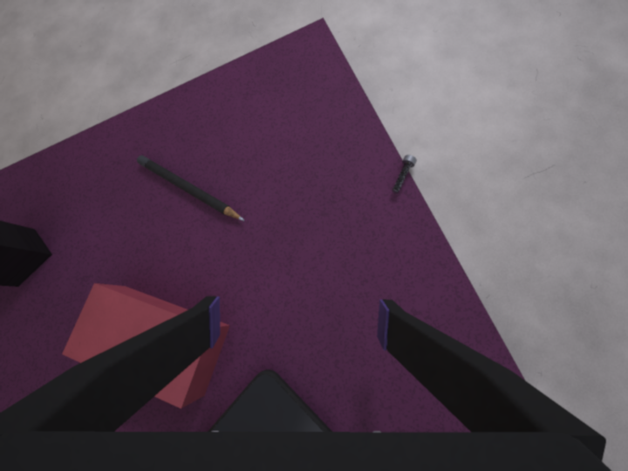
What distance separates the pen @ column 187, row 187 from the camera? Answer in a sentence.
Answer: As far as I can tell, the pen @ column 187, row 187 is 242 mm from the camera.
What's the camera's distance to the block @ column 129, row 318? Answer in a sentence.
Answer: The range from the camera to the block @ column 129, row 318 is 201 mm.
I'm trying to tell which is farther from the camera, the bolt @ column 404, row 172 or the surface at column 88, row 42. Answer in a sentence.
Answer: As for the bolt @ column 404, row 172 and the surface at column 88, row 42, the farther away is the surface at column 88, row 42.
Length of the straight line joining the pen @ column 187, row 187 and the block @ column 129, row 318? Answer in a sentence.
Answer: The distance from the pen @ column 187, row 187 to the block @ column 129, row 318 is 105 mm.
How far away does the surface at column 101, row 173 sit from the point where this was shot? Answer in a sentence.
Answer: The surface at column 101, row 173 lies at roughly 268 mm from the camera.
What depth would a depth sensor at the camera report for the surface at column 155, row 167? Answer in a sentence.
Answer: The estimated depth of the surface at column 155, row 167 from the camera is 251 mm.
